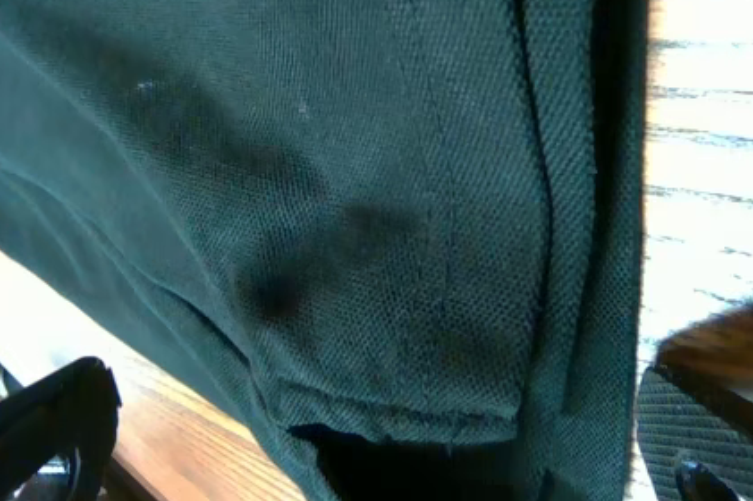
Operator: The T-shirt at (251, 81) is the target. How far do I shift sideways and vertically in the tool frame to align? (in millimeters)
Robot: In the gripper's frame, pointing the fingers straight at the T-shirt at (251, 81) calls for a shift of 25 mm to the left and 41 mm up.
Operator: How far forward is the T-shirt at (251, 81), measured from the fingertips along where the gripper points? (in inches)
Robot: Depth-wise, along the approach, the T-shirt at (251, 81) lies in front of the fingers by 1.6 in.
